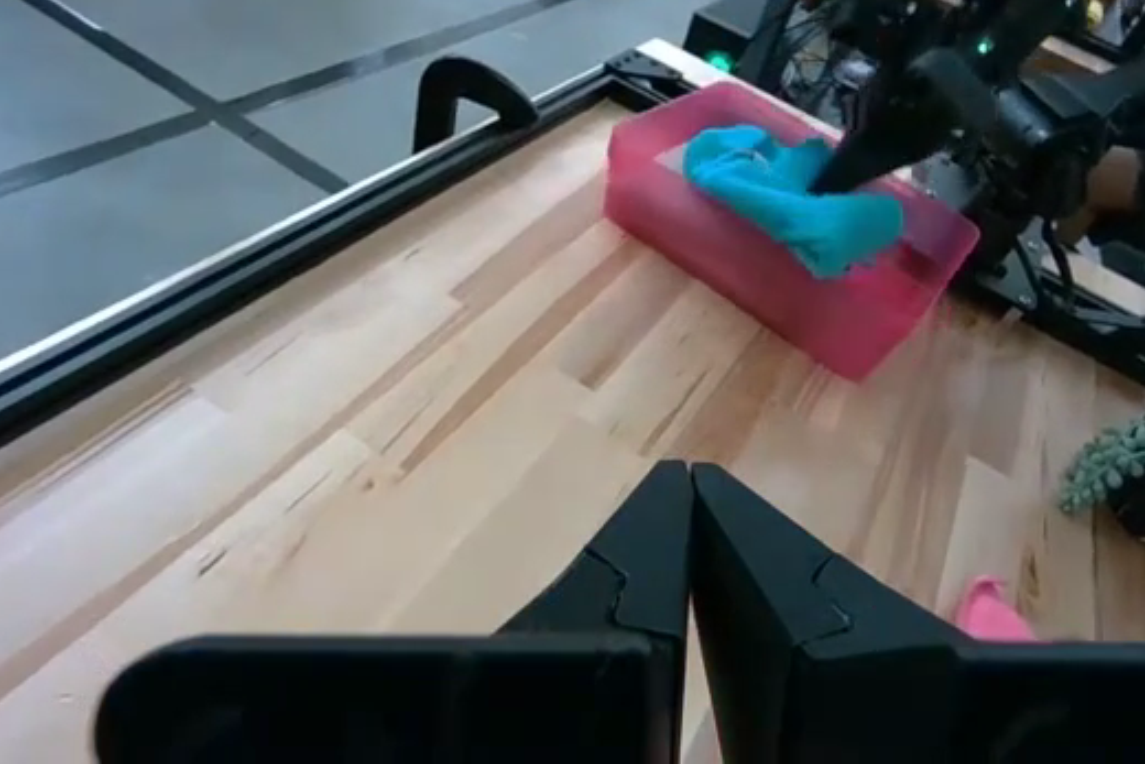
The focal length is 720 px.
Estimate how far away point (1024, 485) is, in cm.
47.3
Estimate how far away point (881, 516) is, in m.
0.42
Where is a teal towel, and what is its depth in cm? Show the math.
Location: (754, 172)
Opposite edges: (714, 130), (877, 251)
Size in pixels = √((877 − 714)² + (251 − 130)²) = 203 px
True size ≈ 14.9 cm
Distance = focal length × true size / size in pixels = 720 × 14.9 / 203 = 52.8 cm
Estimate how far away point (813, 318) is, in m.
0.48
